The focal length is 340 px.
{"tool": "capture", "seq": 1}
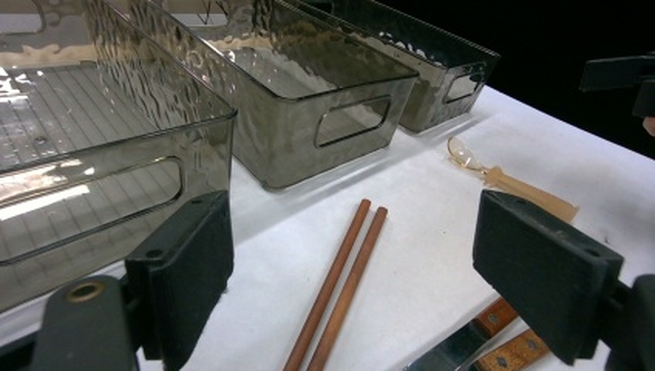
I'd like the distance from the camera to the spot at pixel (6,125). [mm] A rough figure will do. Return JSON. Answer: {"estimate_mm": 242}
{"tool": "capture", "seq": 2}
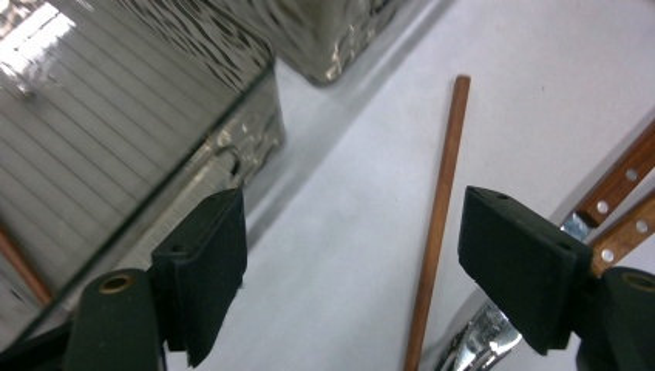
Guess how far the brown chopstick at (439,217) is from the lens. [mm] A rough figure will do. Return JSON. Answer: {"estimate_mm": 183}
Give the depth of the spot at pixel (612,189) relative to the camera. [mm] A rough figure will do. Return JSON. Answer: {"estimate_mm": 181}
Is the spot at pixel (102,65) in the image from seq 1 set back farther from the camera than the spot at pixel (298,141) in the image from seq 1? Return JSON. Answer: {"estimate": true}
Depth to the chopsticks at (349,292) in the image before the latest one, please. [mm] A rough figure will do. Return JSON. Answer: {"estimate_mm": 193}
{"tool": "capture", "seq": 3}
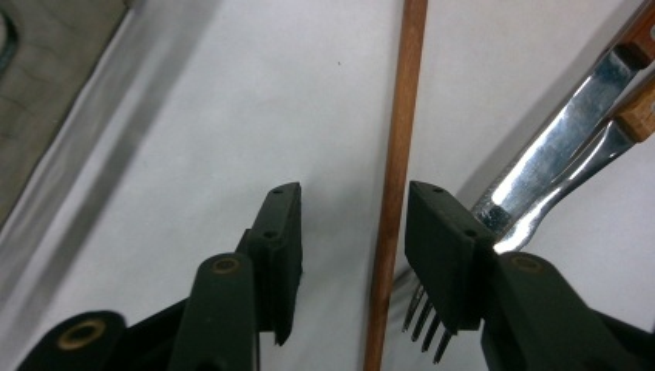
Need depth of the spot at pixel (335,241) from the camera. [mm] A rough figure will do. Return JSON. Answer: {"estimate_mm": 121}
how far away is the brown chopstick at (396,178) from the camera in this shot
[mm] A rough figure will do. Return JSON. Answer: {"estimate_mm": 120}
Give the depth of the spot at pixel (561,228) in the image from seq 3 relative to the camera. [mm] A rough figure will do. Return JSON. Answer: {"estimate_mm": 127}
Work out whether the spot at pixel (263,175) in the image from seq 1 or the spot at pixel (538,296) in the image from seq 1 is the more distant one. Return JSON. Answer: {"estimate": "spot at pixel (263,175) in the image from seq 1"}
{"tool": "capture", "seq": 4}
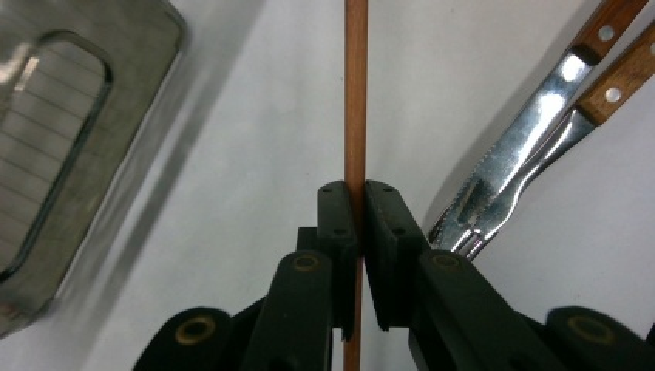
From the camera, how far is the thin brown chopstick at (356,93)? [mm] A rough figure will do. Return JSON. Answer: {"estimate_mm": 85}
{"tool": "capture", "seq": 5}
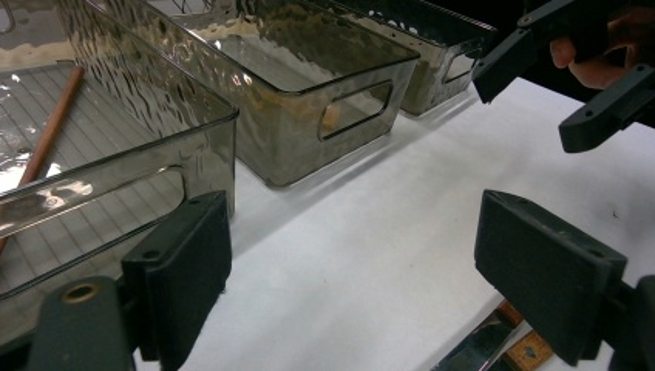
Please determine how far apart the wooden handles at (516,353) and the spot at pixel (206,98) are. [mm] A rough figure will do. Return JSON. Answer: {"estimate_mm": 209}
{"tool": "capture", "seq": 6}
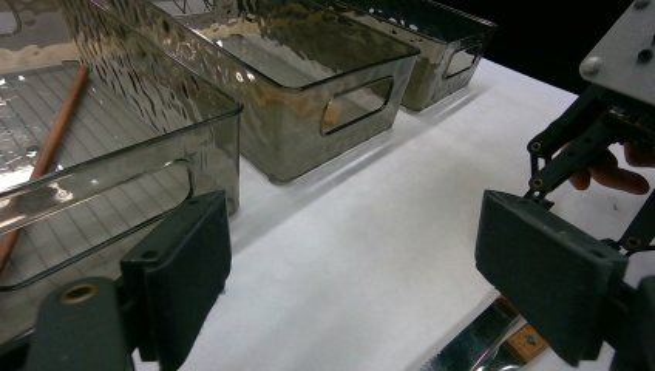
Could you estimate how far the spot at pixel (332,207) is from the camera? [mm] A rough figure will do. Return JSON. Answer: {"estimate_mm": 237}
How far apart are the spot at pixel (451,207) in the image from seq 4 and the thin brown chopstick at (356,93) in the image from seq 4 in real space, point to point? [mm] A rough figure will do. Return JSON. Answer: {"estimate_mm": 78}
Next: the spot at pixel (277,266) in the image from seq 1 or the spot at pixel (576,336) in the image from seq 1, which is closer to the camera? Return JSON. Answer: {"estimate": "spot at pixel (576,336) in the image from seq 1"}
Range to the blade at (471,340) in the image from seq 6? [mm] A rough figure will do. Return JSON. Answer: {"estimate_mm": 169}
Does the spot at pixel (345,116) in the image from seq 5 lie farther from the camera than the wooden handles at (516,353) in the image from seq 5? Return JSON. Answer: {"estimate": true}
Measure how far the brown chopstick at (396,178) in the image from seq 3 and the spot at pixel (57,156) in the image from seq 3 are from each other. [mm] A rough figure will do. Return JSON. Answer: {"estimate_mm": 116}
